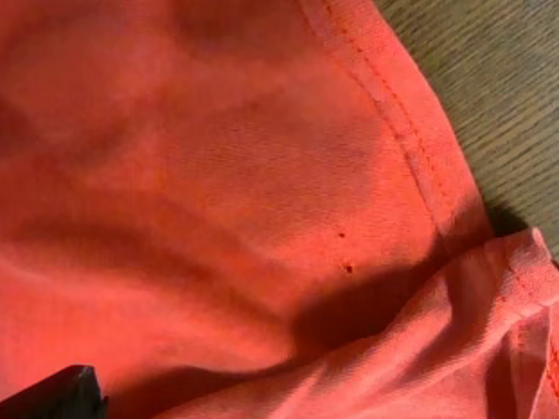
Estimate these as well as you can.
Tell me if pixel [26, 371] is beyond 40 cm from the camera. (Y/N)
N
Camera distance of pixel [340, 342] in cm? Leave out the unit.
18
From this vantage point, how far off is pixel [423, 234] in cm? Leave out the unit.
16
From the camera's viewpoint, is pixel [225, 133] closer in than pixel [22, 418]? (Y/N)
N
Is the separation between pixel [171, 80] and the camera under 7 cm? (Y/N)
N
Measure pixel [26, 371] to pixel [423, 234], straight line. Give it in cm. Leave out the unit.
15
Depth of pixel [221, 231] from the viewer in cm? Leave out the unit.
17
